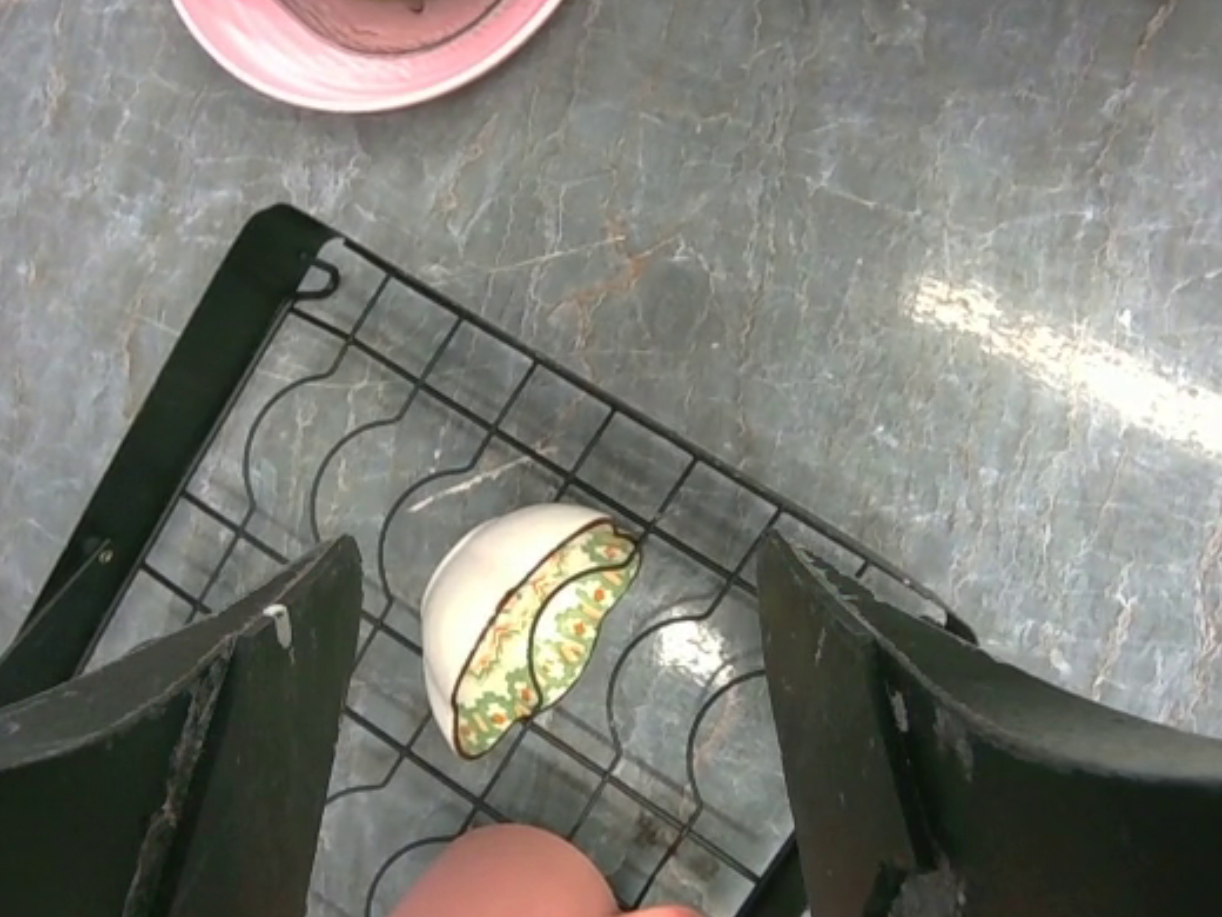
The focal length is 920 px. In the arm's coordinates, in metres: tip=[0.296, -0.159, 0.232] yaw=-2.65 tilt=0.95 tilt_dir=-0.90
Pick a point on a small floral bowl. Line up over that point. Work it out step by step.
Small floral bowl: pixel (525, 661)
Spot straight below the gripper: (696, 519)
Offset right in the image ≈ -0.066 m
Offset up in the image ≈ -0.056 m
Image right, in the arm's axes = (cos(yaw), sin(yaw)) = (cos(-2.65), sin(-2.65)) = (-0.882, -0.472)
Image up, in the arm's axes = (-sin(yaw), cos(yaw)) = (0.472, -0.882)
Move = offset right * image right + offset up * image up = -0.066 * (-0.882, -0.472) + (-0.056) * (0.472, -0.882) = (0.032, 0.081) m
Goal = tip + move = (0.296, -0.159) + (0.032, 0.081) = (0.328, -0.078) m
Distance to move = sqrt(0.032^2 + 0.081^2) = 0.087 m
Lined up before the move (within 0.02 m)? 0.087 >= 0.02, so no
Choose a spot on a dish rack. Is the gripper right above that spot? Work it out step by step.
Dish rack: pixel (348, 403)
Spot straight below the gripper: (696, 519)
Offset right in the image ≈ -0.146 m
Offset up in the image ≈ 0.049 m
Image right, in the arm's axes = (cos(yaw), sin(yaw)) = (cos(-2.65), sin(-2.65)) = (-0.882, -0.472)
Image up, in the arm's axes = (-sin(yaw), cos(yaw)) = (0.472, -0.882)
Move = offset right * image right + offset up * image up = -0.146 * (-0.882, -0.472) + 0.049 * (0.472, -0.882) = (0.152, 0.026) m
Goal = tip + move = (0.296, -0.159) + (0.152, 0.026) = (0.448, -0.133) m
Distance to move = sqrt(0.152^2 + 0.026^2) = 0.154 m
Lined up (within 0.02 m)? 0.154 >= 0.02, so no
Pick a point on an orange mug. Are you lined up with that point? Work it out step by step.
Orange mug: pixel (511, 915)
Spot straight below the gripper: (696, 519)
Offset right in the image ≈ -0.051 m
Offset up in the image ≈ -0.123 m
Image right, in the arm's axes = (cos(yaw), sin(yaw)) = (cos(-2.65), sin(-2.65)) = (-0.882, -0.472)
Image up, in the arm's axes = (-sin(yaw), cos(yaw)) = (0.472, -0.882)
Move = offset right * image right + offset up * image up = -0.051 * (-0.882, -0.472) + (-0.123) * (0.472, -0.882) = (-0.013, 0.133) m
Goal = tip + move = (0.296, -0.159) + (-0.013, 0.133) = (0.283, -0.026) m
Distance to move = sqrt((-0.013)^2 + 0.133^2) = 0.134 m
Lined up (within 0.02 m)? 0.134 >= 0.02, so no
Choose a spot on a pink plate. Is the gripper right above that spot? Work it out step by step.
Pink plate: pixel (229, 10)
Spot straight below the gripper: (696, 519)
Offset right in the image ≈ -0.188 m
Offset up in the image ≈ 0.212 m
Image right, in the arm's axes = (cos(yaw), sin(yaw)) = (cos(-2.65), sin(-2.65)) = (-0.882, -0.472)
Image up, in the arm's axes = (-sin(yaw), cos(yaw)) = (0.472, -0.882)
Move = offset right * image right + offset up * image up = -0.188 * (-0.882, -0.472) + 0.212 * (0.472, -0.882) = (0.266, -0.098) m
Goal = tip + move = (0.296, -0.159) + (0.266, -0.098) = (0.562, -0.257) m
Distance to move = sqrt(0.266^2 + (-0.098)^2) = 0.283 m
Lined up (within 0.02 m)? 0.283 >= 0.02, so no
